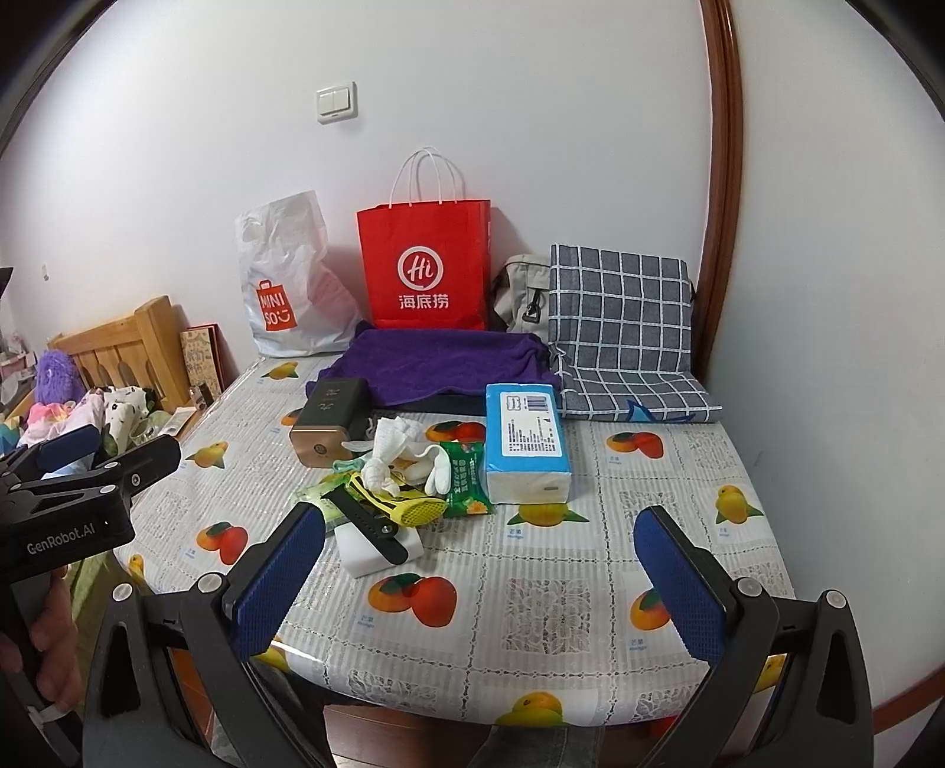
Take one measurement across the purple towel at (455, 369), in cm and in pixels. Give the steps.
Real size ≈ 36.8 cm
Edges: (334, 362), (554, 375)
Size in the image = √((554 - 334)² + (375 - 362)²) = 220 px
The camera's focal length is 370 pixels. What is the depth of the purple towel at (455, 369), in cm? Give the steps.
Depth = focal length × real size / size in the image = 370 × 36.8 / 220 = 61.9 cm
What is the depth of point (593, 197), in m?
0.625
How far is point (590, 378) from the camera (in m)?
0.572
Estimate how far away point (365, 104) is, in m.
0.529
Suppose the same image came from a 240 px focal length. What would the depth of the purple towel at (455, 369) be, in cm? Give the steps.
Depth = focal length × real size / size in the image = 240 × 36.8 / 220 = 40.1 cm
